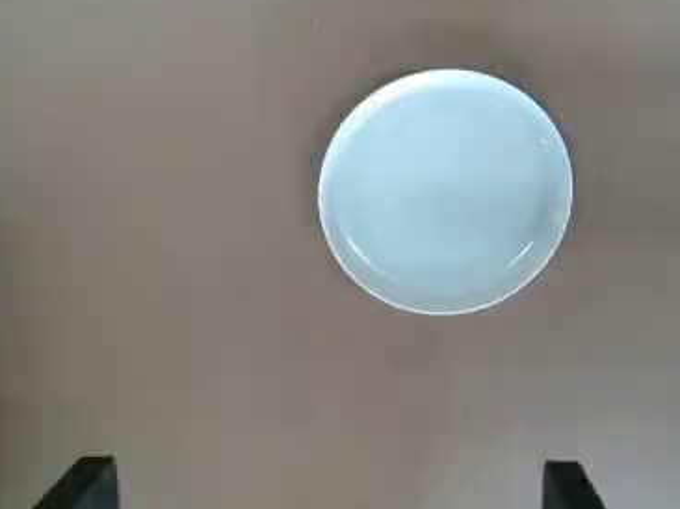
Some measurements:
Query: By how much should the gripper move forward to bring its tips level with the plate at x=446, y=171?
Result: ~39.2 cm
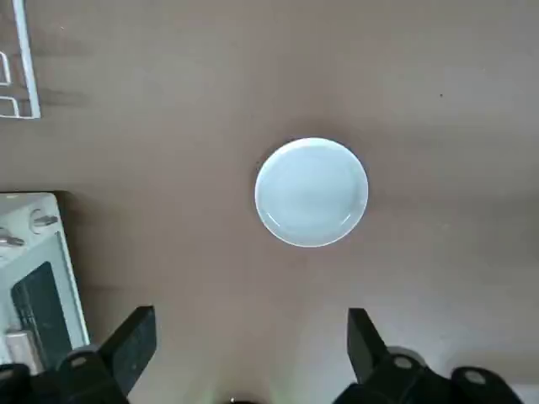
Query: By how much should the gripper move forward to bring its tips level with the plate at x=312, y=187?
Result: ~40.2 cm
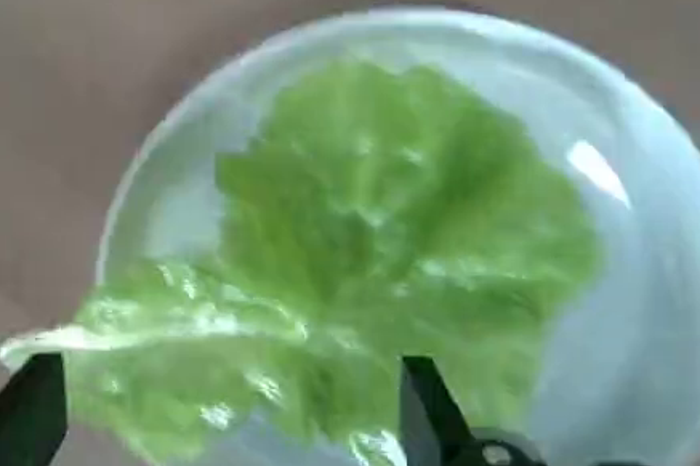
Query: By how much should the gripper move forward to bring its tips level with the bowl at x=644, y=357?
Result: ~3.0 cm
